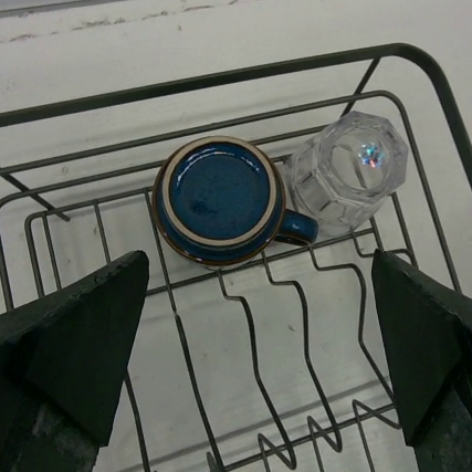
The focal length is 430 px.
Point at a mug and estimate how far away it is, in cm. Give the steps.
Pixel: (220, 209)
Edge pixels: (155, 218), (282, 183)
Size in the image = √((282 − 155)² + (218 − 183)²) = 132 px
True size ≈ 6.0 cm
Depth = focal length × true size ÷ size in the image = 430 × 6.0 ÷ 132 = 19.5 cm
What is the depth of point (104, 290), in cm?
11.9
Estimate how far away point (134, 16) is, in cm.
30.9
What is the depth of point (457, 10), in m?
0.356
